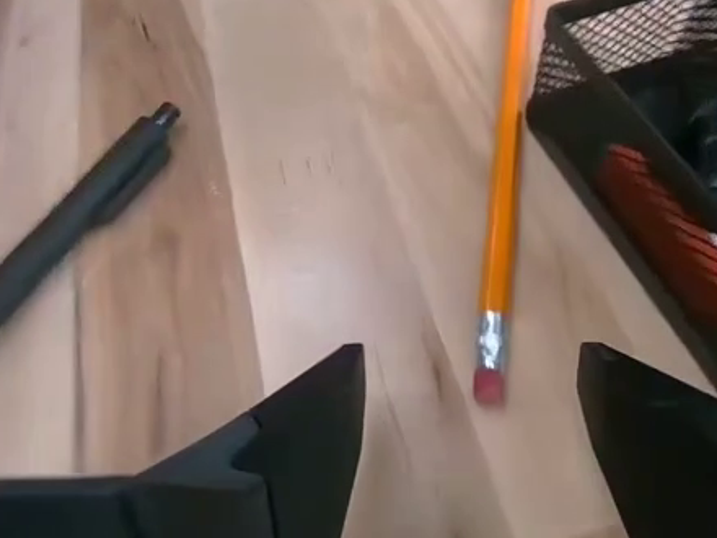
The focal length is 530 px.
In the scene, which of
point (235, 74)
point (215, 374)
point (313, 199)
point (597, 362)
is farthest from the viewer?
point (235, 74)

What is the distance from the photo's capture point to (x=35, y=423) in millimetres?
130

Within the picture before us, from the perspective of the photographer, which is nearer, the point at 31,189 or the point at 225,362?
the point at 225,362

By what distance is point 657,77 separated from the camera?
0.149m

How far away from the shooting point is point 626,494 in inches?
3.19

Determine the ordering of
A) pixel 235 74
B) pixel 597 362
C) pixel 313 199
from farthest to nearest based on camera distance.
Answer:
pixel 235 74 > pixel 313 199 > pixel 597 362

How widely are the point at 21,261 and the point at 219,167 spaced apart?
0.056 meters

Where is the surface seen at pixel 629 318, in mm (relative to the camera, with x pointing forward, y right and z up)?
(124, 68, -12)

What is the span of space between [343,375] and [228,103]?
12.1cm

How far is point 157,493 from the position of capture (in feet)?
0.132

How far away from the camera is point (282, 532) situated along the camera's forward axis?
64 mm

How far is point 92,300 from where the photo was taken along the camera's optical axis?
146 millimetres

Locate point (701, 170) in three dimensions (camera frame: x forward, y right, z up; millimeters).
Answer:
(130, 92, 26)

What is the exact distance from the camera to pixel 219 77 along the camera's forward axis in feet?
0.611

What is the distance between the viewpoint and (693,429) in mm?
63

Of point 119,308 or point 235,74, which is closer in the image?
point 119,308

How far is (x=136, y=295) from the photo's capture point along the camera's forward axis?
5.70 inches

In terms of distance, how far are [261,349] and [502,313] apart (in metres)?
0.059

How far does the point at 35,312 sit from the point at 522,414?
0.406ft

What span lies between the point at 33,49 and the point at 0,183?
0.062 metres

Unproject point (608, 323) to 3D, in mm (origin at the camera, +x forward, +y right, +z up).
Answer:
(124, 62, -14)

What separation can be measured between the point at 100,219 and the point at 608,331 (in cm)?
14.1

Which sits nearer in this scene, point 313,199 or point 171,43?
point 313,199
